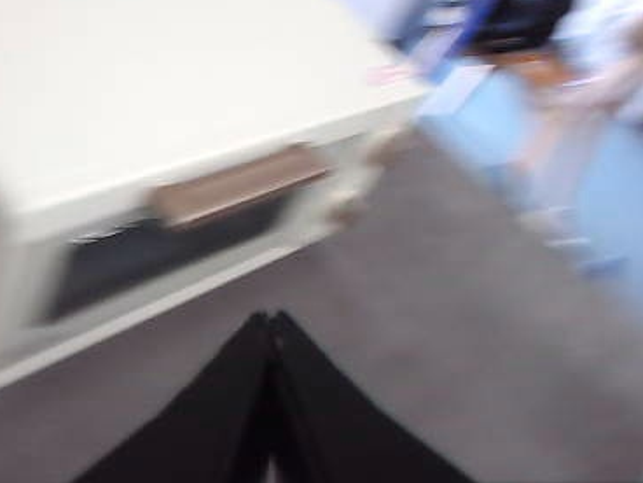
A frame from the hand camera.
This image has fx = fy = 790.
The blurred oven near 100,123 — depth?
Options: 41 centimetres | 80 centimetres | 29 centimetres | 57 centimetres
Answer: 41 centimetres
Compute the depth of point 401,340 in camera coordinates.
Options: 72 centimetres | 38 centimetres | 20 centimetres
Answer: 72 centimetres
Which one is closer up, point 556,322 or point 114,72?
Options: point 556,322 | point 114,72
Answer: point 114,72
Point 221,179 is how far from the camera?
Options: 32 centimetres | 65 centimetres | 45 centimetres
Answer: 45 centimetres
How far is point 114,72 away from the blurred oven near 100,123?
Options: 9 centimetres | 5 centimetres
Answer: 5 centimetres
